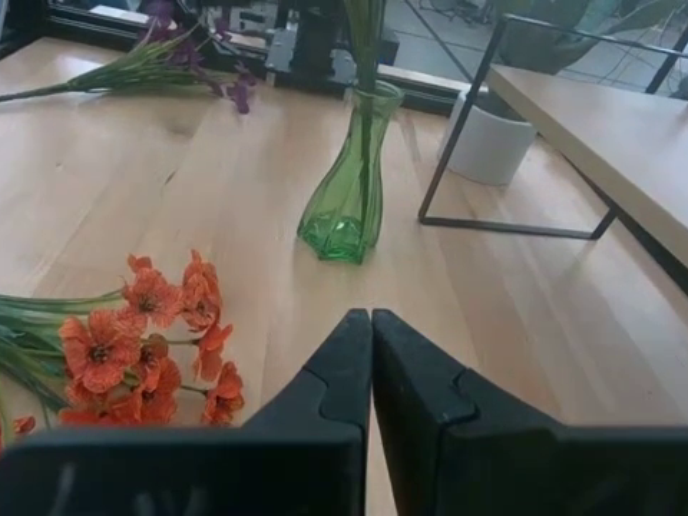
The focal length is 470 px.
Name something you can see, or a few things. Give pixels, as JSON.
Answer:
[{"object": "green glass vase", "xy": [353, 178]}]

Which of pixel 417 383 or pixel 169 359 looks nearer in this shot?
pixel 417 383

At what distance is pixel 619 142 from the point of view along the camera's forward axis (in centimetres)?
26.6

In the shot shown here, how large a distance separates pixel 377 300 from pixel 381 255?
5.3 centimetres

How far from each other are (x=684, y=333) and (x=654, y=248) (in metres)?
0.14

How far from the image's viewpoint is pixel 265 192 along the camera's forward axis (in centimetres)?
41.4

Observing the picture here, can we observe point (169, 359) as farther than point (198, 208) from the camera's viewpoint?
No

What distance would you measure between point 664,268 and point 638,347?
0.487ft

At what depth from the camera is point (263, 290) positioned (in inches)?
12.59

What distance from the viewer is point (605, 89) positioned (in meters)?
0.36

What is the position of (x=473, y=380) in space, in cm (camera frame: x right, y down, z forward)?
(2.0, 1.9, 7.1)

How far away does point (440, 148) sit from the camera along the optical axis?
558 millimetres

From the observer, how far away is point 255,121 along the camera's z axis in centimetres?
52.4

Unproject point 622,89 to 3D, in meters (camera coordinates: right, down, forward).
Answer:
(0.225, -0.136, 0.379)

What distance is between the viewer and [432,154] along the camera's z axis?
56.1cm

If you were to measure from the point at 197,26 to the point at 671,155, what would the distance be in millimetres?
527

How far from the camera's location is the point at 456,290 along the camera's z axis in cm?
37.0

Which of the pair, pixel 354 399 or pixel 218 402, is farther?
pixel 218 402
